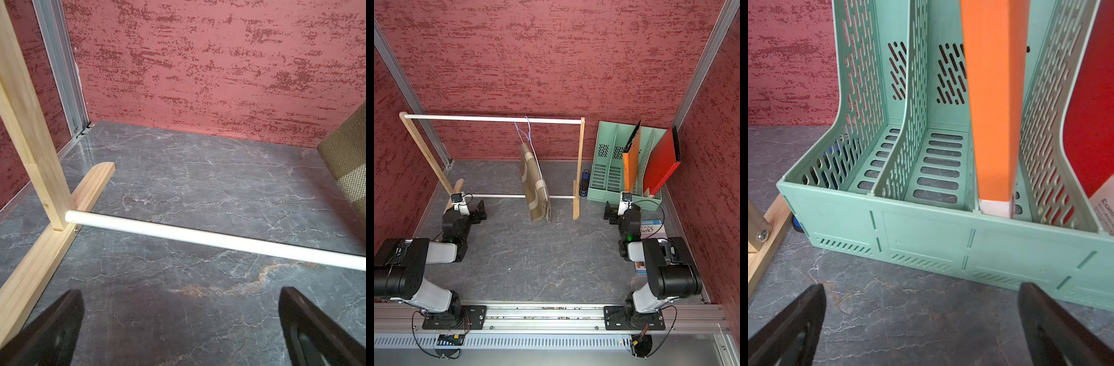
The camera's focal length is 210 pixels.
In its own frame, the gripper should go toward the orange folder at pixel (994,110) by 3.7 cm right and 7.1 cm up.
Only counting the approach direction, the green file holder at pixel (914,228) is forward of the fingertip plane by 6.9 cm.
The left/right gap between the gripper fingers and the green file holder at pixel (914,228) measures 0.5 cm left.
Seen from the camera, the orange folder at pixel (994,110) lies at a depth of 10.4 cm.
